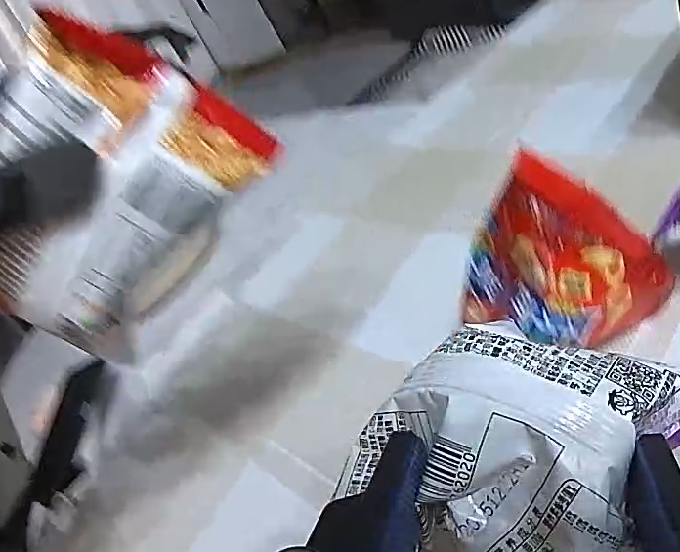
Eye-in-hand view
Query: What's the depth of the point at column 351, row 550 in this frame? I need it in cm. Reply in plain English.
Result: Roughly 8.2 centimeters from the viewpoint.
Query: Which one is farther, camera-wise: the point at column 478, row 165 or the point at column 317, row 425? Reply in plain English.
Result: the point at column 478, row 165
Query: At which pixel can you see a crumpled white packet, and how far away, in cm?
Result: column 548, row 458, 10.6 centimeters
